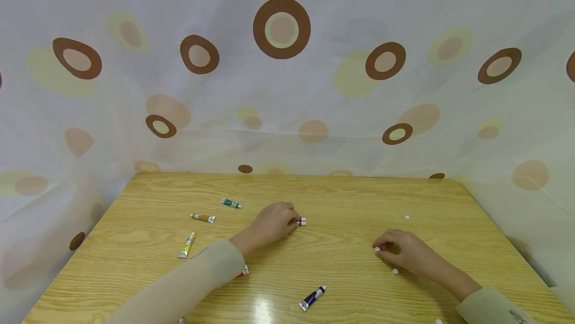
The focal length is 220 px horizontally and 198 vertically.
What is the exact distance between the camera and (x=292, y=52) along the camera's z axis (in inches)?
16.52

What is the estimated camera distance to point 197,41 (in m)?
0.404

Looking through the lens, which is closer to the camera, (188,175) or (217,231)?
(217,231)

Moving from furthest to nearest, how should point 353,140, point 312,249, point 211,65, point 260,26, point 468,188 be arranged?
point 468,188
point 353,140
point 312,249
point 211,65
point 260,26

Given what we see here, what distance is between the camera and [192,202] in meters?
0.597

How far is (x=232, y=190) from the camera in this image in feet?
2.080

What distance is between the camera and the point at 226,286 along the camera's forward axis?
44.1 cm

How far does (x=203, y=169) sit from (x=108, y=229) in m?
0.276

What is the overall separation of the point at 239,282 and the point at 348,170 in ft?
1.424

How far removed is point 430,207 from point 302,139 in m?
0.400

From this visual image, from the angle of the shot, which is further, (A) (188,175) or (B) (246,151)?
(A) (188,175)

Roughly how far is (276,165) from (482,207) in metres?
0.575

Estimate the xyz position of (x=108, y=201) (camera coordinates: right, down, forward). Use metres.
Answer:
(-0.465, 0.115, 0.596)

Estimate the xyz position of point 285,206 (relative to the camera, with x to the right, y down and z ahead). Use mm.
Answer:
(7, 106, 489)

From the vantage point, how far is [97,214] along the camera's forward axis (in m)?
0.563

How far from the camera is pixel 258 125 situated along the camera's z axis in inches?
21.38

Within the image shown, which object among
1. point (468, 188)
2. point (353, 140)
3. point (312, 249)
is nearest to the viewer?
point (312, 249)

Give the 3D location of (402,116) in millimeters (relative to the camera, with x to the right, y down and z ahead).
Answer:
(282, -120, 523)

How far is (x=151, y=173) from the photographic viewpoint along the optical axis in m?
0.685

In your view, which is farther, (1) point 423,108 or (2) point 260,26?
(1) point 423,108

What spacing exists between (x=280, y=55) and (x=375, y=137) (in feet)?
1.053

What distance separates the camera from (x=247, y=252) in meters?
0.426

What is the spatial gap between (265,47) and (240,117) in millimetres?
176
